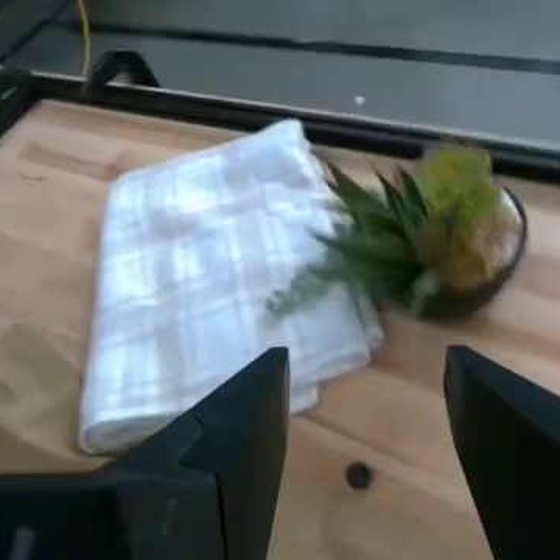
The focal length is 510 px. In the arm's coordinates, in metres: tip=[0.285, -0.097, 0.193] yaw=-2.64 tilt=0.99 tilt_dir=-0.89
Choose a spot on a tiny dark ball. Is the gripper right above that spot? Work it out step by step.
Tiny dark ball: pixel (358, 472)
Going straight down, the gripper lands at: (441, 525)
Gap right in the image ≈ -0.043 m
Gap up in the image ≈ 0.028 m
Image right, in the arm's axes = (cos(yaw), sin(yaw)) = (cos(-2.64), sin(-2.64)) = (-0.877, -0.481)
Image up, in the arm's axes = (-sin(yaw), cos(yaw)) = (0.481, -0.877)
Move = gap right * image right + gap up * image up = -0.043 * (-0.877, -0.481) + 0.028 * (0.481, -0.877) = (0.051, -0.004) m
Goal = tip + move = (0.285, -0.097) + (0.051, -0.004) = (0.336, -0.101) m
Distance to move = sqrt(0.051^2 + (-0.004)^2) = 0.051 m
Lined up (within 0.02 m)? 0.051 >= 0.02, so no
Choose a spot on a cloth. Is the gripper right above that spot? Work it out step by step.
Cloth: pixel (213, 215)
Going straight down, the gripper lands at: (441, 525)
Gap right in the image ≈ -0.152 m
Gap up in the image ≈ 0.232 m
Image right, in the arm's axes = (cos(yaw), sin(yaw)) = (cos(-2.64), sin(-2.64)) = (-0.877, -0.481)
Image up, in the arm's axes = (-sin(yaw), cos(yaw)) = (0.481, -0.877)
Move = gap right * image right + gap up * image up = -0.152 * (-0.877, -0.481) + 0.232 * (0.481, -0.877) = (0.245, -0.130) m
Goal = tip + move = (0.285, -0.097) + (0.245, -0.130) = (0.530, -0.227) m
Distance to move = sqrt(0.245^2 + (-0.130)^2) = 0.277 m
Lined up (within 0.02 m)? 0.277 >= 0.02, so no
